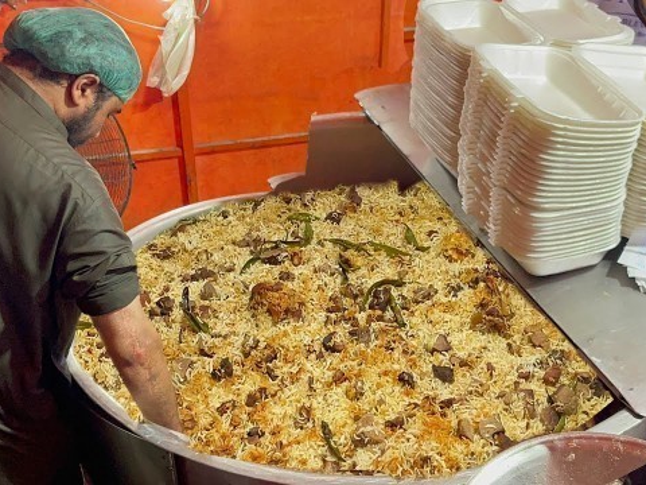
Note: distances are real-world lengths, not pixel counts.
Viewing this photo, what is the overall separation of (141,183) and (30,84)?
334cm

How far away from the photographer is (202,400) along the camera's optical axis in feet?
8.28

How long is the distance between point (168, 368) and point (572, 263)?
4.52 ft

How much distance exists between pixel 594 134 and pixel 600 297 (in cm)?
50

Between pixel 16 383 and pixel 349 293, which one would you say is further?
pixel 349 293

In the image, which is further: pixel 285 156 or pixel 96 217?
pixel 285 156

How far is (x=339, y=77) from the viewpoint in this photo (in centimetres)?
544

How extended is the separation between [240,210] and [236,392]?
1173 millimetres

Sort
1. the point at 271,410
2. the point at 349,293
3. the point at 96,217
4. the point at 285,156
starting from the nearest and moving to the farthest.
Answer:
the point at 96,217, the point at 271,410, the point at 349,293, the point at 285,156

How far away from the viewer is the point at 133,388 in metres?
2.22

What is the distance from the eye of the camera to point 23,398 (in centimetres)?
232

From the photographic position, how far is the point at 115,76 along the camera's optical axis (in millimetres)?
2214

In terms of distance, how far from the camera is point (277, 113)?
5489mm

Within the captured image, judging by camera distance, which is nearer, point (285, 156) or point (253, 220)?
point (253, 220)

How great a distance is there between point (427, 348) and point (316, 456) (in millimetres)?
644

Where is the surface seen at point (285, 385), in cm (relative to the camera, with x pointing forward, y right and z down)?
(257, -13, 51)

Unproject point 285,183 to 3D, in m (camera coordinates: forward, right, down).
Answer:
(3.58, -0.18, -0.29)

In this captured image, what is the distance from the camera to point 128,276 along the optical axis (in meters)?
2.04

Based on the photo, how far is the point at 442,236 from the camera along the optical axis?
130 inches

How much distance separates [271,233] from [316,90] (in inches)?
94.7

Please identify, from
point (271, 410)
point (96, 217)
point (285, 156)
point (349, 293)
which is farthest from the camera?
point (285, 156)

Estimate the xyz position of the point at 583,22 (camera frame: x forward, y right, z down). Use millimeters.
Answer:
(2661, 955, -807)

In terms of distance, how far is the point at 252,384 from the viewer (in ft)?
8.48
